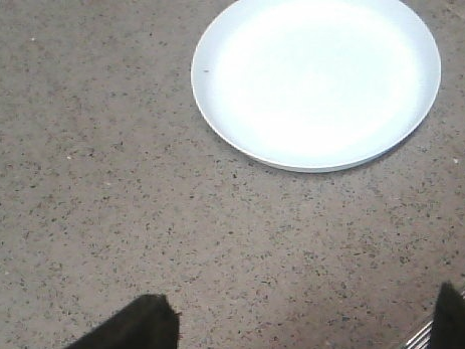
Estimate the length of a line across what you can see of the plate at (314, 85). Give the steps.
Physical size ≈ 17.8 cm
Opposite edges: (193, 85), (438, 85)
Size in the image = 438 - 193 = 245 px
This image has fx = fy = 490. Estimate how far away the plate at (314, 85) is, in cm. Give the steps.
Depth = focal length * physical size / size in the image = 490 * 17.8 / 245 = 35.6 cm
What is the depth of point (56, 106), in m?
0.382
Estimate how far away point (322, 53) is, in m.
0.392
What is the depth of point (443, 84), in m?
0.377
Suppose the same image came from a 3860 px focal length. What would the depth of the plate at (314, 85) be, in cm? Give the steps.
Depth = focal length * physical size / size in the image = 3860 * 17.8 / 245 = 280.4 cm
